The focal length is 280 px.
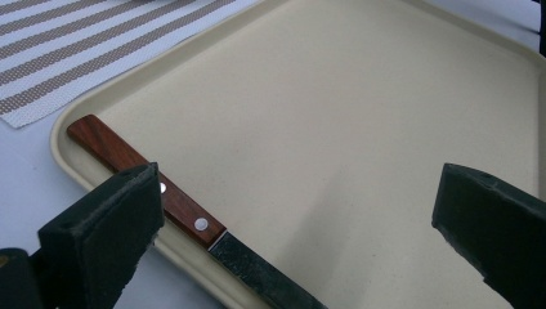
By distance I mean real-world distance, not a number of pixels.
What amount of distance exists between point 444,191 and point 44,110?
20.5 centimetres

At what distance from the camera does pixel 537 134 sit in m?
0.236

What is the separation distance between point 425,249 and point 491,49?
11.30 inches

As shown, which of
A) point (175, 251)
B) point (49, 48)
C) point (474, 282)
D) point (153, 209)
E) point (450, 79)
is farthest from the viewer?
point (450, 79)

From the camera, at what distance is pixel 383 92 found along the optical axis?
22.9cm

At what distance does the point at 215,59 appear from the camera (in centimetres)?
21.2

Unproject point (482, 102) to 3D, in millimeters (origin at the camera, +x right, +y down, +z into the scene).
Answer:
(188, -47, 249)

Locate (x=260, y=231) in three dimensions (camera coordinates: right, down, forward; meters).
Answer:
(-0.006, 0.039, 0.143)

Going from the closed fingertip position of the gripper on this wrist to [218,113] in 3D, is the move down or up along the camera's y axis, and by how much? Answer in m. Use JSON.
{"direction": "up", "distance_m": 0.034}

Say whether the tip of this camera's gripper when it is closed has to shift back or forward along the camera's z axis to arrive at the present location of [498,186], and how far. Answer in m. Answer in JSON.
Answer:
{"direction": "back", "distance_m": 0.043}

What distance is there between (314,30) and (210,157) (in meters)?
0.175

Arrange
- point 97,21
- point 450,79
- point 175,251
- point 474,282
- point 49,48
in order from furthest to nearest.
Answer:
point 450,79
point 97,21
point 49,48
point 474,282
point 175,251

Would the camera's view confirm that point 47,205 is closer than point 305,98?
Yes

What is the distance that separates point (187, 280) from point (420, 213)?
0.446 feet

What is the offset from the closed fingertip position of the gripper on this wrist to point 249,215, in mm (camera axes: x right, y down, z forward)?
(-22, 24, 33)

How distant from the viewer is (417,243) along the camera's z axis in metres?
0.156

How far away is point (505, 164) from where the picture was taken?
0.680ft

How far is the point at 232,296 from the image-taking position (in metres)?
0.122

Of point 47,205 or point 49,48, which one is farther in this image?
point 49,48

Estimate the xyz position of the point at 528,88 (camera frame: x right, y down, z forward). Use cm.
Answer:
(25.7, -6.7, 27.9)

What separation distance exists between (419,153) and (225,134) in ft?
0.440

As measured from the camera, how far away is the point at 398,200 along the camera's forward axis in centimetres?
17.0

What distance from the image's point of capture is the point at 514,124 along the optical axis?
23.9 centimetres

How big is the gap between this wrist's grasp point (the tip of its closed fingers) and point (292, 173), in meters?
0.054

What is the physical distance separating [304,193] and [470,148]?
0.469 ft

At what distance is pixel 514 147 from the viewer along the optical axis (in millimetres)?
221

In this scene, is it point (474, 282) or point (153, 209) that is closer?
point (153, 209)
